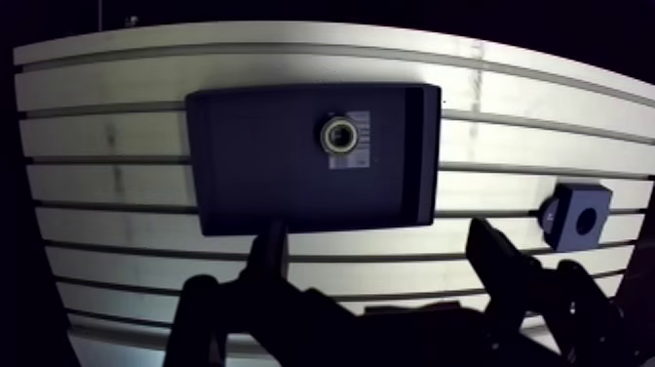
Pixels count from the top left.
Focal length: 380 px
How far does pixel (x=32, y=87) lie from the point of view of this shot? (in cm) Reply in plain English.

The camera is separated from pixel (x=32, y=87) by 29.4 cm.

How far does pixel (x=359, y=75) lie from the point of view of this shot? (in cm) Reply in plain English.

The camera is separated from pixel (x=359, y=75) by 31.1 cm.

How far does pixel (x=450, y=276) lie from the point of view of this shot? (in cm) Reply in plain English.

The camera is separated from pixel (x=450, y=276) by 38.7 cm.

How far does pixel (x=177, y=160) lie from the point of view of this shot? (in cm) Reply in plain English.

The camera is separated from pixel (x=177, y=160) by 33.5 cm.

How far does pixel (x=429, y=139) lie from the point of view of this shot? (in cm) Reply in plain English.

The camera is separated from pixel (x=429, y=139) by 30.5 cm.

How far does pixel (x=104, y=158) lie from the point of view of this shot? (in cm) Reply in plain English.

The camera is separated from pixel (x=104, y=158) by 33.0 cm.

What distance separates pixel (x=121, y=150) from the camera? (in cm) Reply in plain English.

Pixel (x=121, y=150) is at a depth of 32.3 cm.

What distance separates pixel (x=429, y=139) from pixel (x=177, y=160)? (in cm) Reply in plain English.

distance from pixel (x=429, y=139) to pixel (x=177, y=160) is roughly 22.8 cm

